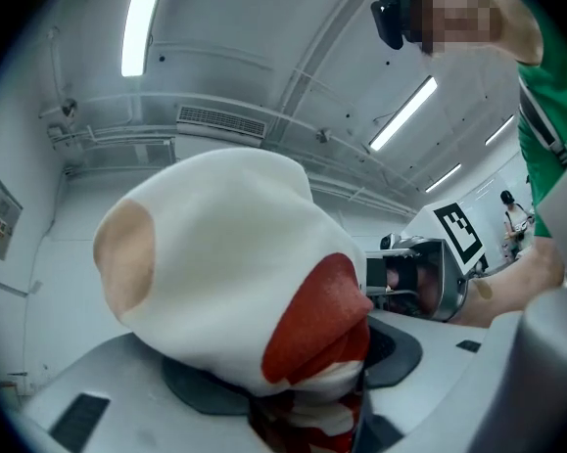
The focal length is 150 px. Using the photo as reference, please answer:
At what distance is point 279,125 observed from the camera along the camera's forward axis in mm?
1775

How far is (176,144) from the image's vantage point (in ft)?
3.884

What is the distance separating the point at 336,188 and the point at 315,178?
536 millimetres

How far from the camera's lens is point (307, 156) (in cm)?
207.3

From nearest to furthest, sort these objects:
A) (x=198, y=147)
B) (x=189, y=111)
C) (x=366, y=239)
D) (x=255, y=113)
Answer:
(x=189, y=111) → (x=198, y=147) → (x=255, y=113) → (x=366, y=239)

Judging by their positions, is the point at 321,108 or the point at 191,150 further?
the point at 321,108

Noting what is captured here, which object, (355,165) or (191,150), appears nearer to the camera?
(191,150)

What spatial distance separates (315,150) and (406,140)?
2.208m

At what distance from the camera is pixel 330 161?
7.443ft

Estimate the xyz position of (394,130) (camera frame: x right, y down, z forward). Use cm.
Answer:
(135.5, -122.3, 140.0)

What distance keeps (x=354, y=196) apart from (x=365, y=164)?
1.373m

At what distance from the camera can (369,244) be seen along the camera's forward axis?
2.671m

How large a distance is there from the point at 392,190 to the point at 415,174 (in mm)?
1074

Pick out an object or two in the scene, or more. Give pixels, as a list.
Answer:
- cream garment [220,267]

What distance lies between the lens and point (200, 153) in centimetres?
134.7

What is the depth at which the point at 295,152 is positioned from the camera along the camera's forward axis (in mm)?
1978

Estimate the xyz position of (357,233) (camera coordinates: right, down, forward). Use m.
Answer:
(1.441, 0.124, 2.674)

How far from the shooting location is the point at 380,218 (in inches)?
137.55
